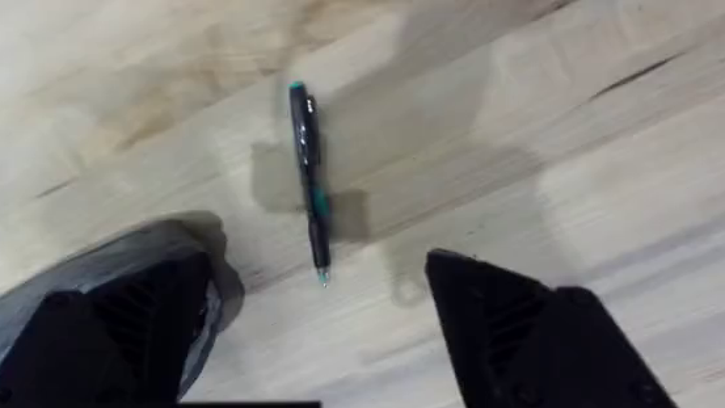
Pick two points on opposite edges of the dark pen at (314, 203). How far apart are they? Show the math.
True size: about 14.6 cm
Edges: (300, 82), (325, 285)
Size in pixels = sqrt((325 - 300)^2 + (285 - 82)^2) = 205 px
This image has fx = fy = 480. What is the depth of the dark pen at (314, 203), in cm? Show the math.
Depth = focal length * true size / size in pixels = 480 * 14.6 / 205 = 34.2 cm
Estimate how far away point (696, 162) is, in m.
0.309
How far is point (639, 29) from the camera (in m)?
0.292
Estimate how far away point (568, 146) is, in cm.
31.5
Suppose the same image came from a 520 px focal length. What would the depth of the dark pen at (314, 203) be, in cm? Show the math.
Depth = focal length * true size / size in pixels = 520 * 14.6 / 205 = 37.0 cm
